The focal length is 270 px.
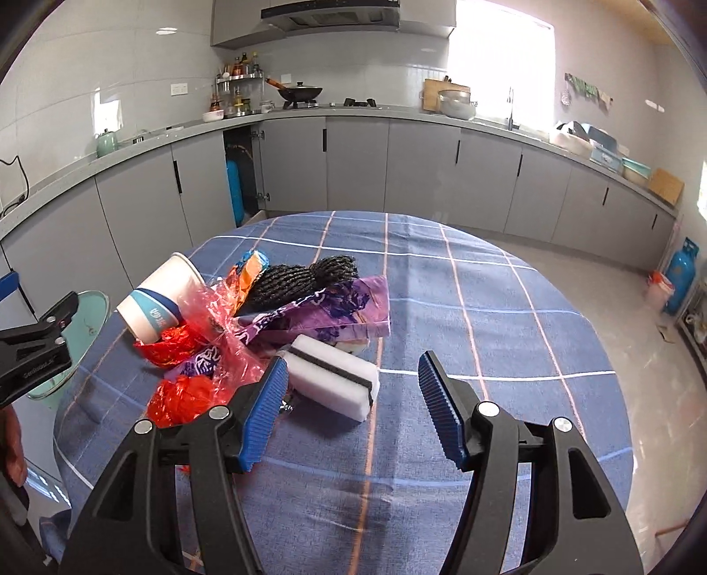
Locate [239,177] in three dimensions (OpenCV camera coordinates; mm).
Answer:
(-772, -786, 1687)

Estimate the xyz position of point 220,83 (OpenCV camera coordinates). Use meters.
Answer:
(-1.052, -1.674, 1.562)

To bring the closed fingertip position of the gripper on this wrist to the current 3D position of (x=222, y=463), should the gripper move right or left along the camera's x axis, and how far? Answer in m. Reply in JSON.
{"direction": "left", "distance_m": 0.033}

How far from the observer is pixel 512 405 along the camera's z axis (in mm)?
182

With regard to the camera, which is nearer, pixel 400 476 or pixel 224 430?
pixel 224 430

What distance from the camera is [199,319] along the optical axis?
18.1 cm

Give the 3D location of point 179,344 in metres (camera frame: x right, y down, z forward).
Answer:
(-0.139, 0.045, 0.187)

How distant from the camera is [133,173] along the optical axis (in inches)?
26.88

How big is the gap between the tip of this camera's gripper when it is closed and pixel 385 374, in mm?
99

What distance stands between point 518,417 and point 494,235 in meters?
1.876

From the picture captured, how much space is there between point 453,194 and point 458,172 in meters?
0.156

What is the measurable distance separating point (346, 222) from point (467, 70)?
2.138 m

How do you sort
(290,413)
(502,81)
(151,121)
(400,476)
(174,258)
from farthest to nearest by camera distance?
(502,81) → (151,121) → (174,258) → (290,413) → (400,476)

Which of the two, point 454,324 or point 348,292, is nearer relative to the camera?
point 348,292

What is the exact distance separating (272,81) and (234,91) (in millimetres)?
725

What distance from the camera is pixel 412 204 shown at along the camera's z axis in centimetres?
171.8

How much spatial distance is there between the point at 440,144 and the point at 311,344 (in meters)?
1.664

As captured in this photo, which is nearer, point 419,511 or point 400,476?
point 419,511

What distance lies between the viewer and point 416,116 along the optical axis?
4.422 ft

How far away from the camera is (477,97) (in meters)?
1.601

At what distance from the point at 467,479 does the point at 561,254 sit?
228.8 cm

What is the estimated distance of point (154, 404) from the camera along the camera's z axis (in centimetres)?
14.0

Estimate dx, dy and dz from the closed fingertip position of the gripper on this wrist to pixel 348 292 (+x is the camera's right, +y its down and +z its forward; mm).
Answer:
(-2, -35, 57)

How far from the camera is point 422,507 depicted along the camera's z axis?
12.7 centimetres

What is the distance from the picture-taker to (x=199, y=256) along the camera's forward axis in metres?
0.350

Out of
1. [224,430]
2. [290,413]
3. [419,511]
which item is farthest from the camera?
[290,413]

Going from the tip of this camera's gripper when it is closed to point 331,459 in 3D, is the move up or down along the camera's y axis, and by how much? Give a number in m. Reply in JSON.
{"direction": "down", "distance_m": 0.078}
